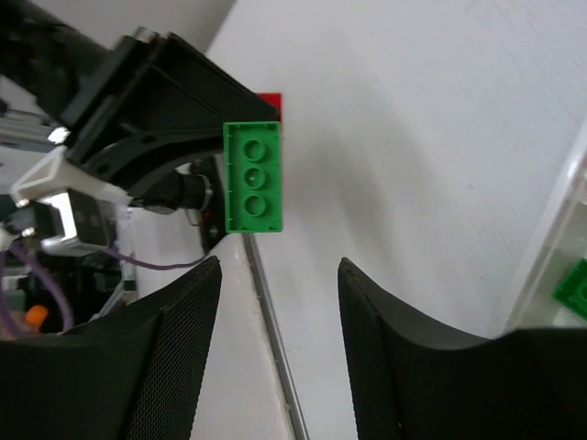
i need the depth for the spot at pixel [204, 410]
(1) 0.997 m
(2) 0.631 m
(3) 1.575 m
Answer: 2
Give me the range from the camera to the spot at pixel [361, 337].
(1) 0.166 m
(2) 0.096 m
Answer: 2
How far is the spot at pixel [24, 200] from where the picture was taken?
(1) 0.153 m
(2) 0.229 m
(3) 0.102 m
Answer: 2
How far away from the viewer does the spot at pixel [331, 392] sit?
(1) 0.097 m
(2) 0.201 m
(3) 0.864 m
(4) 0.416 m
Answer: 4
